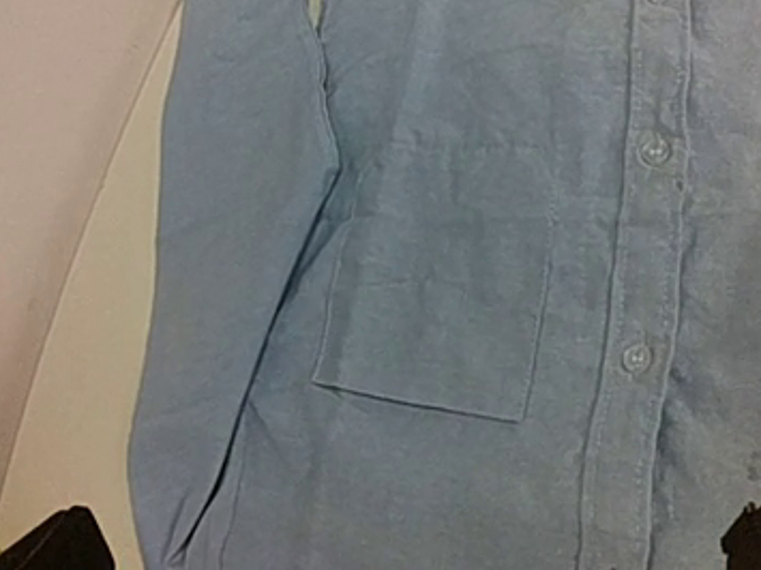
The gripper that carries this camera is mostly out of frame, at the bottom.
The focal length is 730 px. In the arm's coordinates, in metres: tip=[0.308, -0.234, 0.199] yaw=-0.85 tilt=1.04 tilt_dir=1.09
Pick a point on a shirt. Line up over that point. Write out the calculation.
Shirt: at (607, 226)
Spot straight below the gripper: (677, 540)
Error right in the picture ≈ -0.016 m
Error up in the picture ≈ 0.130 m
Picture right, in the arm's axes = (cos(yaw), sin(yaw)) = (cos(-0.85), sin(-0.85)) = (0.660, -0.751)
Picture up, in the arm's axes = (-sin(yaw), cos(yaw)) = (0.751, 0.660)
Move = error right × picture right + error up × picture up = -0.016 × (0.660, -0.751) + 0.130 × (0.751, 0.660) = (0.087, 0.098) m
Target = tip + move = (0.308, -0.234) + (0.087, 0.098) = (0.395, -0.136) m
Distance to move = √(0.087² + 0.098²) = 0.131 m
Lined up already (within 0.02 m)? 0.131 ≥ 0.02, so no
